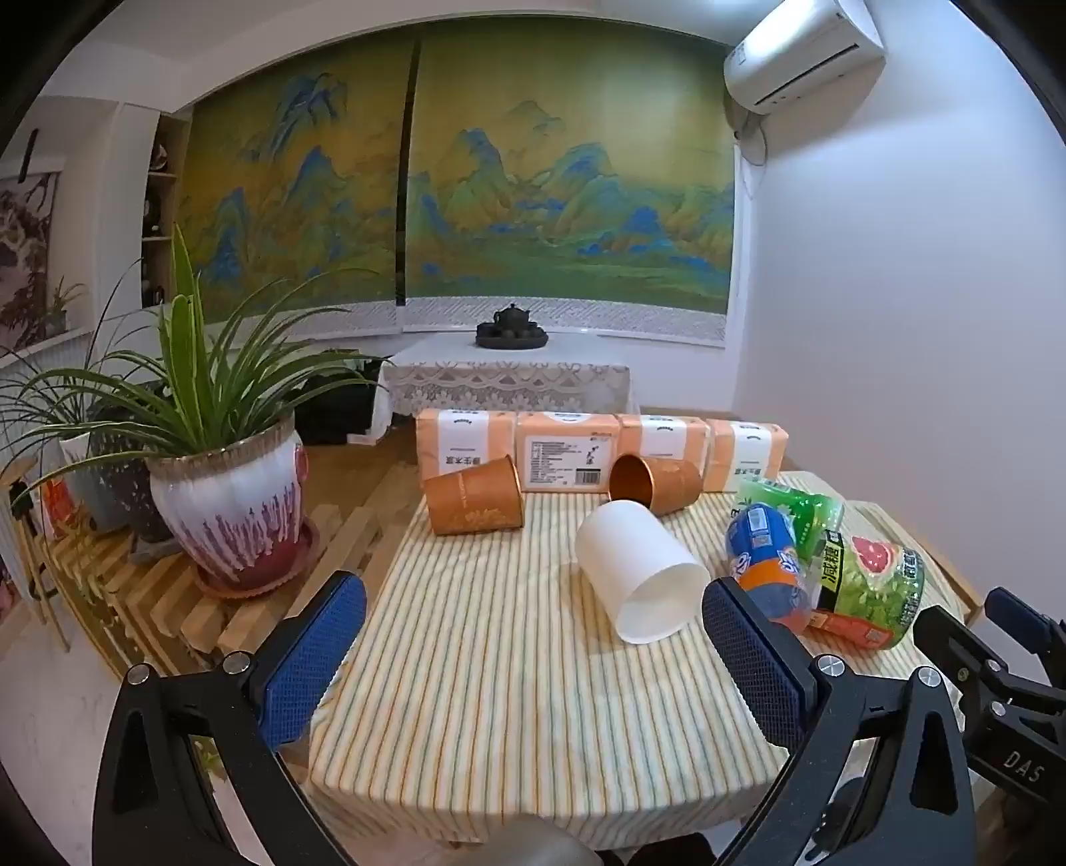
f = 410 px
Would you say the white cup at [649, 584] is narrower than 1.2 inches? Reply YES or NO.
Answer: NO
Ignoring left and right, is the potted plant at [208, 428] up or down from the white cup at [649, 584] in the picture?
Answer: up
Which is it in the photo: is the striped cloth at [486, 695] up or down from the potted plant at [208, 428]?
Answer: down
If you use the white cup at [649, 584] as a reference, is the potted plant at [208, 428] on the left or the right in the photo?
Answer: left
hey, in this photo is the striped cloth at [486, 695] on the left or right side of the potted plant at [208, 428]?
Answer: right
